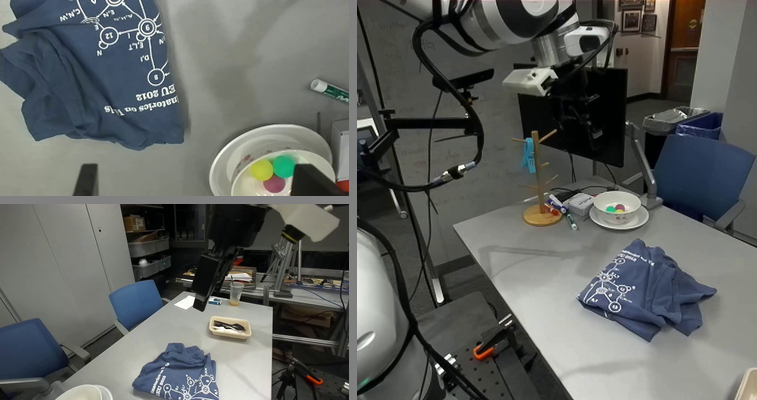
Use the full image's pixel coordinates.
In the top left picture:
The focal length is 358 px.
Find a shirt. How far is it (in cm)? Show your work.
Position in the image: (122, 66)
Opposite edges: (4, 83), (167, 44)
Size in the image = √((167 - 4)² + (83 - 44)²) = 168 px
Physical size ≈ 27.9 cm
Depth = focal length × physical size / size in the image = 358 × 27.9 / 168 = 59.5 cm
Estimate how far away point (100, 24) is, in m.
0.532
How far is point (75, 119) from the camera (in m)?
0.580
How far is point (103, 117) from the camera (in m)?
0.589
